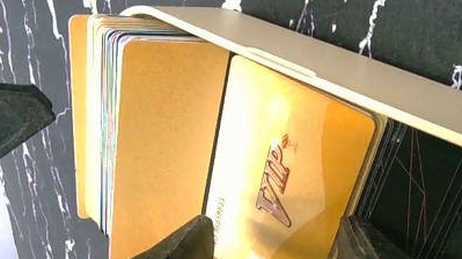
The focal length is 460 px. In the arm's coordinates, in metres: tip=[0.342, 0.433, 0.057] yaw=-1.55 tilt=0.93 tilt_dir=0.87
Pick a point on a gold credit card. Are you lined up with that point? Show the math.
Gold credit card: at (294, 147)
Going straight down, the gripper lands at: (291, 216)
Offset right in the image ≈ 0.002 m
Offset up in the image ≈ 0.025 m
Image right, in the arm's axes = (cos(yaw), sin(yaw)) = (cos(-1.55), sin(-1.55)) = (0.021, -1.000)
Image up, in the arm's axes = (-sin(yaw), cos(yaw)) = (1.000, 0.021)
Move = offset right × image right + offset up × image up = 0.002 × (0.021, -1.000) + 0.025 × (1.000, 0.021) = (0.025, -0.001) m
Goal = tip + move = (0.342, 0.433) + (0.025, -0.001) = (0.367, 0.432) m
Distance to move = √(0.025² + (-0.001)²) = 0.025 m
Lined up (within 0.02 m)? 0.025 ≥ 0.02, so no
